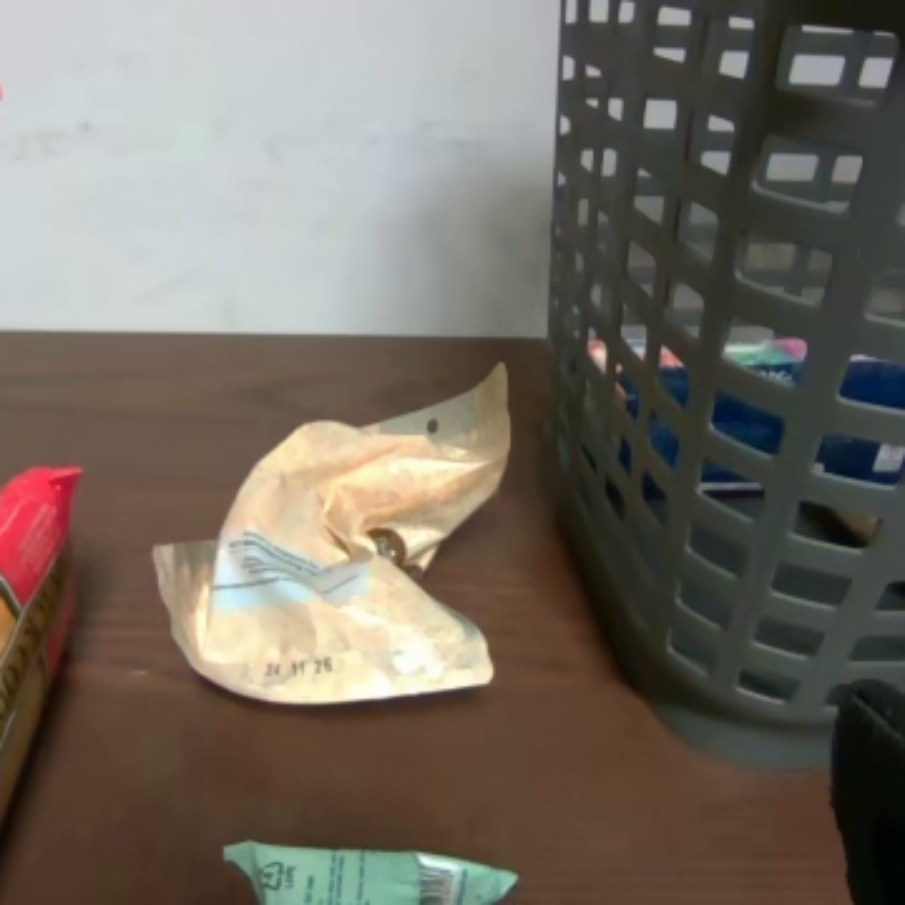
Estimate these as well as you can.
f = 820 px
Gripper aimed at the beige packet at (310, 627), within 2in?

Nope.

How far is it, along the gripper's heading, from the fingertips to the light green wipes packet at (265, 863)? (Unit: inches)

Still 3.2in.

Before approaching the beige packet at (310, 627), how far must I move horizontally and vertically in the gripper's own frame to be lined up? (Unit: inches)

You'd move 0.9in left and 4.6in down.

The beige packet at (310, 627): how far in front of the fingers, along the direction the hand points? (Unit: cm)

Around 17.1cm to go.

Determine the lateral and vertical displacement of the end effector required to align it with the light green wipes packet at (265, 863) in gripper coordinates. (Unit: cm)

You'd move 2.9cm left and 12.8cm down.

